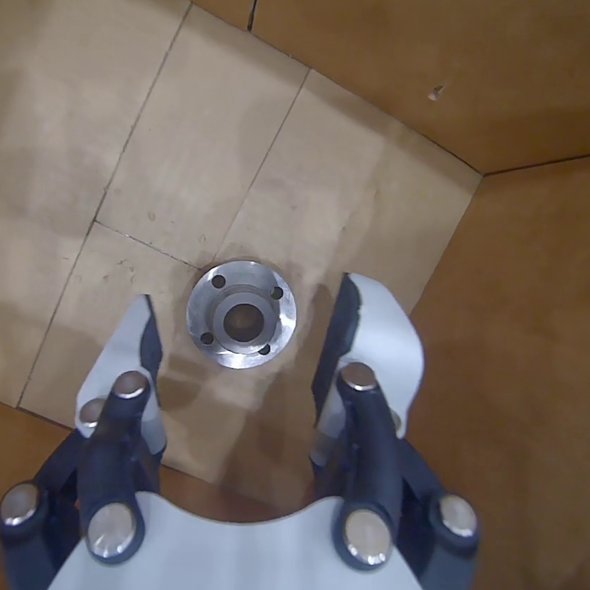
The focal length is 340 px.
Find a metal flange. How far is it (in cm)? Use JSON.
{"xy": [242, 325], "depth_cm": 17.4}
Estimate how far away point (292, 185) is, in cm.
16.8
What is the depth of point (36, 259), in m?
0.162
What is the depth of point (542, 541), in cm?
8.7
